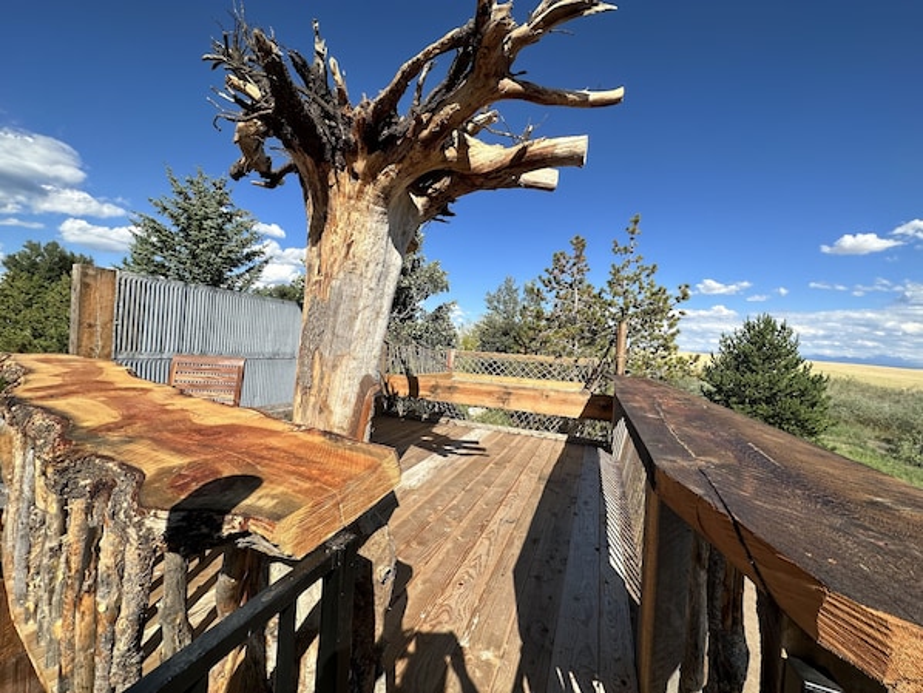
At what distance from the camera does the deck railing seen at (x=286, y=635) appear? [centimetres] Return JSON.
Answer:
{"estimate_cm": 105.0}
